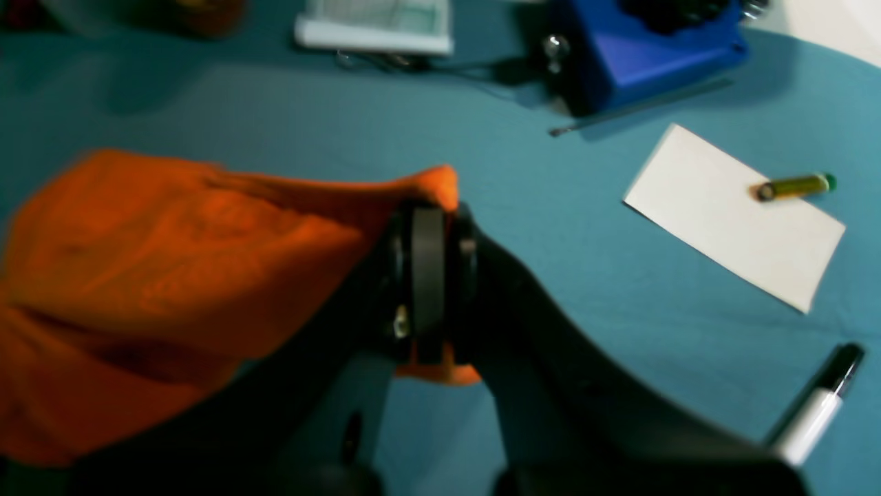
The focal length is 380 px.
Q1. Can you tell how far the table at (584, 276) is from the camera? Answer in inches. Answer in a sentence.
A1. The estimated depth of the table at (584, 276) from the camera is 10 in.

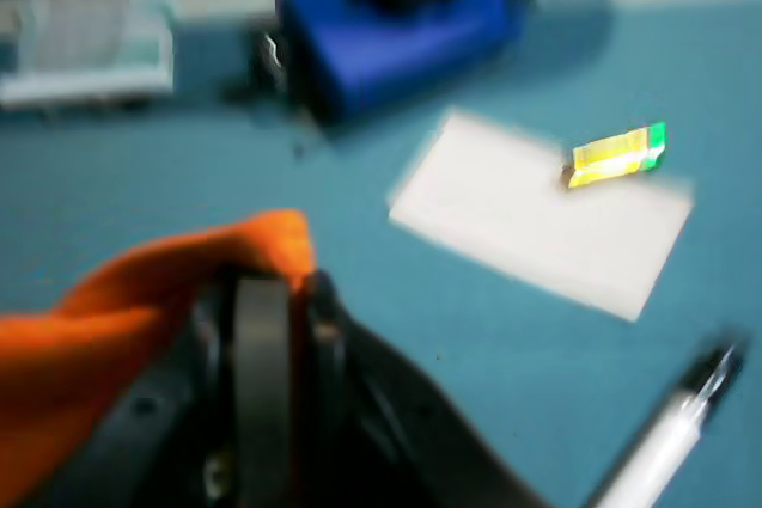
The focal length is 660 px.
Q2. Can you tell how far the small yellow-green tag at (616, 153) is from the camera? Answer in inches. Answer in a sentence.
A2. The estimated depth of the small yellow-green tag at (616, 153) from the camera is 14 in.

